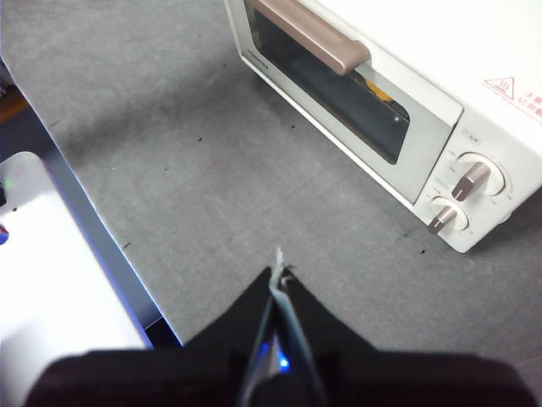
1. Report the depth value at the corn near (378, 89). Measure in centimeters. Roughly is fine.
Approximately 31 cm.
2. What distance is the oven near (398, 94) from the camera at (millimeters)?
Its depth is about 290 mm.
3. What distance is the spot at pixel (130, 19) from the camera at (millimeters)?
About 590 mm.
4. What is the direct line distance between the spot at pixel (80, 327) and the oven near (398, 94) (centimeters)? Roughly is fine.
38 cm
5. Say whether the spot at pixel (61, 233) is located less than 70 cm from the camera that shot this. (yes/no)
Yes
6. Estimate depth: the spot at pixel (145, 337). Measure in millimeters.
Roughly 398 mm.
